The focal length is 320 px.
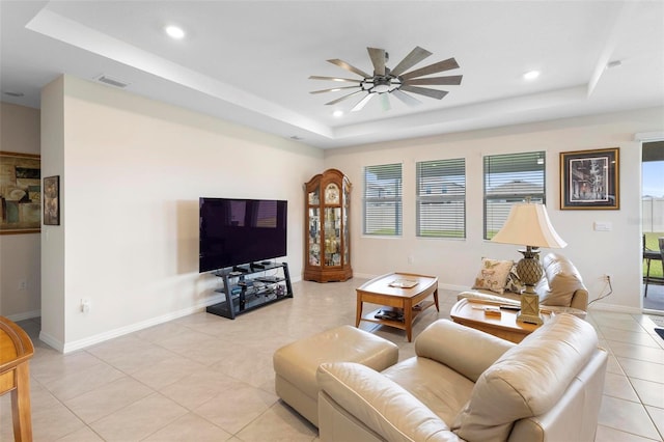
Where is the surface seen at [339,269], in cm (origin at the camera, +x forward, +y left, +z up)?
(590, -14, -88)

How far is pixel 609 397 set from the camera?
224 cm

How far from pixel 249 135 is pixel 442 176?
3.24 m

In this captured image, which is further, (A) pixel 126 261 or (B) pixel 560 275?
(A) pixel 126 261

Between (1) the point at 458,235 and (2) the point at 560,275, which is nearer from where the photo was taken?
(2) the point at 560,275

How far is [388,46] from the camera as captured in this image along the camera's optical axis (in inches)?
114

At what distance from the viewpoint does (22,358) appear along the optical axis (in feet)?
4.34

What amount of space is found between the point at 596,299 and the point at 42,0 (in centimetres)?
632

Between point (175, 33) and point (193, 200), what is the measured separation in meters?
1.99

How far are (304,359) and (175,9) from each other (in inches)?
104

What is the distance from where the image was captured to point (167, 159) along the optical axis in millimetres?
3830

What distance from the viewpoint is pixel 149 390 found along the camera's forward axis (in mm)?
2350

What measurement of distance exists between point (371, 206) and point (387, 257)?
1028 millimetres

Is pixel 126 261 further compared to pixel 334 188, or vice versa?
pixel 334 188

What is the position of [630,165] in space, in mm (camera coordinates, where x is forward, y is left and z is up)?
(4086, -3788, 705)

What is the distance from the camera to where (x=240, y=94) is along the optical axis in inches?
155

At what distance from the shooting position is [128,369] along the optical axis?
8.71ft

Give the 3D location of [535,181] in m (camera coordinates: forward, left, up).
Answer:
(4.77, -3.02, 0.59)

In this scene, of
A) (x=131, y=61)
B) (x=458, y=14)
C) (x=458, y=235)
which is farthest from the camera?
(x=458, y=235)

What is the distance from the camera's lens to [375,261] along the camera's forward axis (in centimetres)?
611

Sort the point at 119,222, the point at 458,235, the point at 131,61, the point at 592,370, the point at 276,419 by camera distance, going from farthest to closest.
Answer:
the point at 458,235 > the point at 119,222 > the point at 131,61 > the point at 276,419 > the point at 592,370

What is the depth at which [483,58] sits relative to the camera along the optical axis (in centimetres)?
314

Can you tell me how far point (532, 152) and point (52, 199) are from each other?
5928mm
